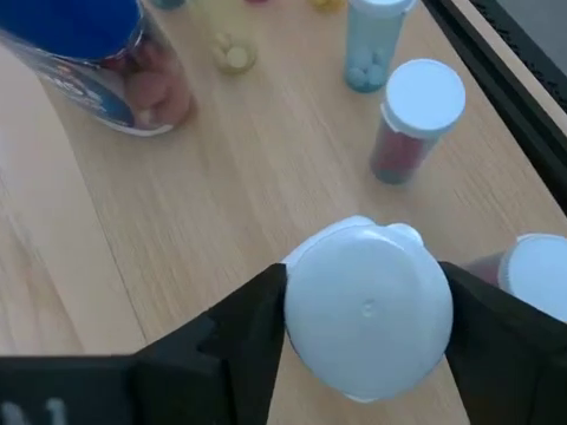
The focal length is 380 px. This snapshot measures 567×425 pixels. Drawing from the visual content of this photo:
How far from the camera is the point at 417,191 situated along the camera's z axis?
0.581 ft

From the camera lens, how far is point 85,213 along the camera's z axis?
0.242 metres

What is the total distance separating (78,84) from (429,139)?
0.127m

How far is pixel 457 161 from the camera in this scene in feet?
0.586

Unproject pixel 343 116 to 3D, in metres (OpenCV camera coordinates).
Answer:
(0.030, -0.048, 0.190)

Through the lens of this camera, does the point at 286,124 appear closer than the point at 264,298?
No

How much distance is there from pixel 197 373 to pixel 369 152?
150 mm

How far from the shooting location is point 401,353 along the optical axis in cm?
8.1

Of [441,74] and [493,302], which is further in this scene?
[441,74]

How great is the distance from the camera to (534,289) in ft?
0.349

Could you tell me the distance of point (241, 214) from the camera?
0.184 meters

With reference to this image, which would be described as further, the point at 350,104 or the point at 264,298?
the point at 350,104

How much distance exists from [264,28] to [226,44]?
0.022 m

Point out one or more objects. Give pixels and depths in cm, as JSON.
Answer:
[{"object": "white-capped medicine bottle", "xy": [367, 309], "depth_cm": 8.3}]

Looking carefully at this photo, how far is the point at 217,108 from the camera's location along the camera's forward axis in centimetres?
19.8

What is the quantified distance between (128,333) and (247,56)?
0.163 m

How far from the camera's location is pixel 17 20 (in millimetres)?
114

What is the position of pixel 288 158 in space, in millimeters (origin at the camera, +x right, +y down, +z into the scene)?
(3, -26, 188)
